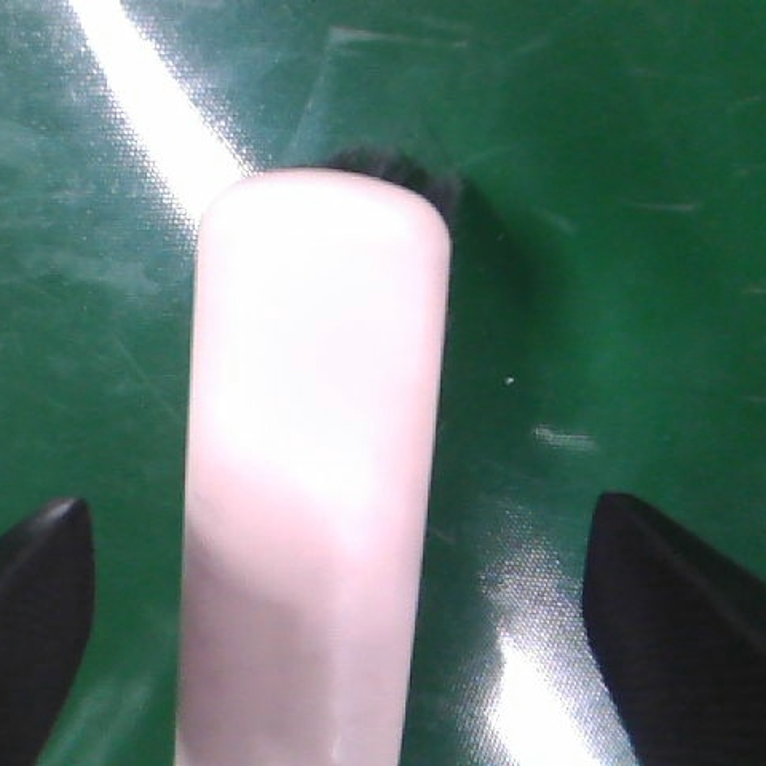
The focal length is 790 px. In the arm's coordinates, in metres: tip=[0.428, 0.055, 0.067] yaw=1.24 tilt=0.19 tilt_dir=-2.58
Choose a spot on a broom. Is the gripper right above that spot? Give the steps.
Broom: at (318, 477)
Where the gripper would land: (339, 554)
Error right in the picture ≈ -0.004 m
Error up in the picture ≈ 0.012 m
Picture right, in the arm's axes = (cos(yaw), sin(yaw)) = (cos(1.24), sin(1.24)) = (0.325, 0.946)
Picture up, in the arm's axes = (-sin(yaw), cos(yaw)) = (-0.946, 0.325)
Move = error right · picture right + error up · picture up = -0.004 · (0.325, 0.946) + 0.012 · (-0.946, 0.325) = (-0.013, 0.000) m
Target = tip + move = (0.428, 0.055) + (-0.013, 0.000) = (0.415, 0.055) m
Length of the move = √((-0.013)² + 0.000²) = 0.013 m
Lined up (within 0.02 m)? 0.013 < 0.02, so yes
